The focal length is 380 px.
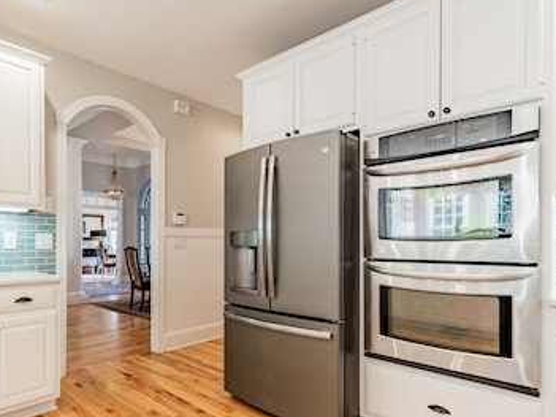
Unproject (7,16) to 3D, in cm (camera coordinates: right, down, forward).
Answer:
(-196, -137, 260)

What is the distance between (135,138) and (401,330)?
6158 mm

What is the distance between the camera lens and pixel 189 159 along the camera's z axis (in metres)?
4.24

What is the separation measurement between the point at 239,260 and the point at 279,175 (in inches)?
25.3

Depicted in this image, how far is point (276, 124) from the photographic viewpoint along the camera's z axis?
9.27 ft

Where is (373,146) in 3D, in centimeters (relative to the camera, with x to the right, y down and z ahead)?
(51, -34, 238)

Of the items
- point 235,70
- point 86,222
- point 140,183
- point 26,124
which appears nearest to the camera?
point 26,124

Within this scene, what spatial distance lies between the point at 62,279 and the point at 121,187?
7.21 metres

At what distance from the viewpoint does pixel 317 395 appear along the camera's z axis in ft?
7.11

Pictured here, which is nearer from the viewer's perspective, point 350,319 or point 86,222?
point 350,319

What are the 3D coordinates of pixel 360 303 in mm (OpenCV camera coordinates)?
(456, 572, 2320)

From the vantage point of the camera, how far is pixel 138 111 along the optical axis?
12.2 ft

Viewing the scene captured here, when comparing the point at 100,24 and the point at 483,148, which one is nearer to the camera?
the point at 483,148

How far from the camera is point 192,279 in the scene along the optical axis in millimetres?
4072

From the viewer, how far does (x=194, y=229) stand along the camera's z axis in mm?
4150

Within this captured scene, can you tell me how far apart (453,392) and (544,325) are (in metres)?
0.51

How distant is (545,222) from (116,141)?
6613mm

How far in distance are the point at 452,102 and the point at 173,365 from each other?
2885 mm

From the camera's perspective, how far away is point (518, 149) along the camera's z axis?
195 centimetres

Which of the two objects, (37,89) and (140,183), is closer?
(37,89)

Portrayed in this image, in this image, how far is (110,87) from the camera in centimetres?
346

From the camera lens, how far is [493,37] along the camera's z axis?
6.85ft

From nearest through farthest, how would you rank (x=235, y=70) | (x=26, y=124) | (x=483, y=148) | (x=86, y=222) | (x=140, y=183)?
(x=483, y=148) → (x=26, y=124) → (x=235, y=70) → (x=140, y=183) → (x=86, y=222)
